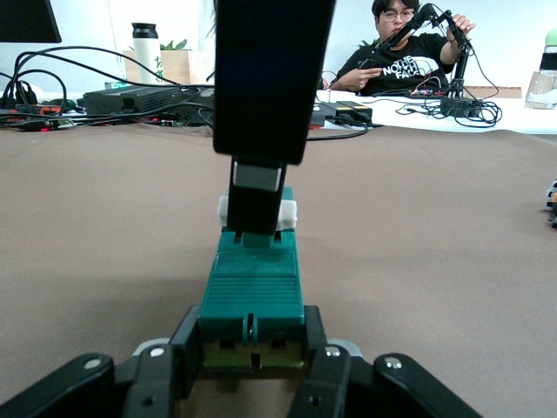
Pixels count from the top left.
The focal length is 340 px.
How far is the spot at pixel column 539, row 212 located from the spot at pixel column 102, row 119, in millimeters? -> Best guess: 673 millimeters.
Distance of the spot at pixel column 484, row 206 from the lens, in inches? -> Looks like 12.0 inches.
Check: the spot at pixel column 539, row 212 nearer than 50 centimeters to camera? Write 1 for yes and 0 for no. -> 1
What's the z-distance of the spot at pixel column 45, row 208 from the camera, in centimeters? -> Around 29.8 centimeters.
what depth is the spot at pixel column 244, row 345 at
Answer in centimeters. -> The camera is 13.4 centimeters from the spot at pixel column 244, row 345.
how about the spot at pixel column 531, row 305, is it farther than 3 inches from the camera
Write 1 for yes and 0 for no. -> 1
